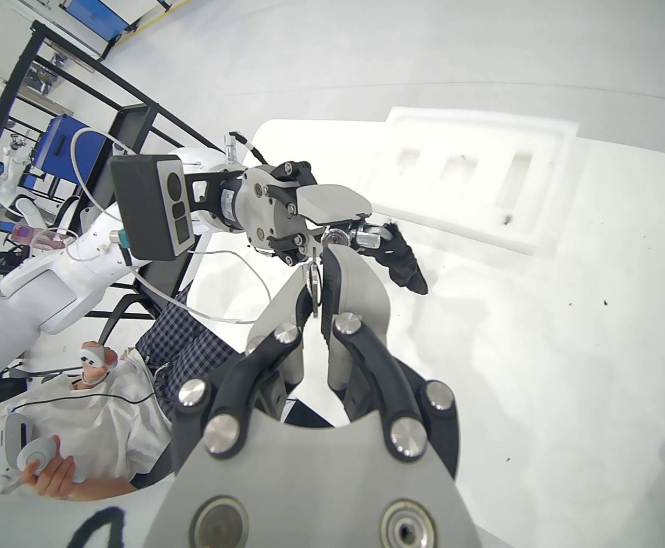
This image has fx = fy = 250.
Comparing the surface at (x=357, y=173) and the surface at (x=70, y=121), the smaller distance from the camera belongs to the surface at (x=357, y=173).
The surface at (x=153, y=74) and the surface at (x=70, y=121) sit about 1.9 m from each other.
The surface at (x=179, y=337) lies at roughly 0.8 m from the camera.
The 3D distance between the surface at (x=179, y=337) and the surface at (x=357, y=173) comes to 0.7 m.
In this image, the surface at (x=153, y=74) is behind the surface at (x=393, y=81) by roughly 1.5 m.
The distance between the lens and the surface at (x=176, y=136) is 2.0 m.
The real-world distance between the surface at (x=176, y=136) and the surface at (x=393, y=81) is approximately 1.8 m.
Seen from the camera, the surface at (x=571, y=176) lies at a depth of 0.4 m.
